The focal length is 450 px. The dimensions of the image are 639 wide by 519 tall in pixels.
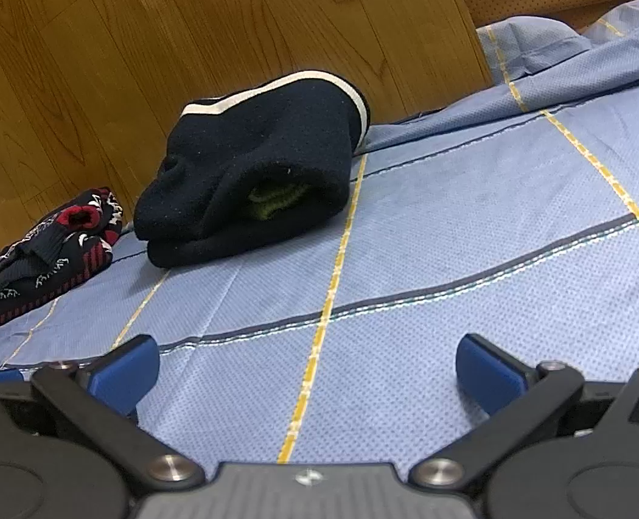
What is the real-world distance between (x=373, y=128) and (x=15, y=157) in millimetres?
397

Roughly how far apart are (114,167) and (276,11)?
22.2 centimetres

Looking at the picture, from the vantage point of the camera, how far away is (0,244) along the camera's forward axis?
18.91 inches

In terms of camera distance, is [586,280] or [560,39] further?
[560,39]

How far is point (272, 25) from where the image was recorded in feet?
1.120

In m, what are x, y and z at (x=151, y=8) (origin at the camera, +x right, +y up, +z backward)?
(-0.152, 0.225, -0.344)

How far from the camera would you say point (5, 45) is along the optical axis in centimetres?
36.6

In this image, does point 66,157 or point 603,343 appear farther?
point 66,157

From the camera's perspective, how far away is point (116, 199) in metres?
0.435

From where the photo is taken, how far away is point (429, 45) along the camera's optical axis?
1.082 ft

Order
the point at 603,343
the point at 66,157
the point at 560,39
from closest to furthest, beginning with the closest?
1. the point at 603,343
2. the point at 560,39
3. the point at 66,157

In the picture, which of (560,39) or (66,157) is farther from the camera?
(66,157)

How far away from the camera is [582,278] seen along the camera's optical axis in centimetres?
15.4

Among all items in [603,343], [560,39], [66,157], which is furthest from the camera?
[66,157]

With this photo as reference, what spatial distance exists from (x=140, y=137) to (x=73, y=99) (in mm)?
88

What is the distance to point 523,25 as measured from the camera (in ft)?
1.017

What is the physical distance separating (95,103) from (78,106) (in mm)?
22

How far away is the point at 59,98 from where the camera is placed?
1.279 feet

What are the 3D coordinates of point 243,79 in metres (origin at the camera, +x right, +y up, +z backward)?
(-0.065, 0.155, -0.366)

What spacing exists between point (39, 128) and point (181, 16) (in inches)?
7.99

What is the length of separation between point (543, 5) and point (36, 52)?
0.486m

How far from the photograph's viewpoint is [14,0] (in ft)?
1.126

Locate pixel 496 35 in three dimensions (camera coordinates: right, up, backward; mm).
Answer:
(145, 183, -319)
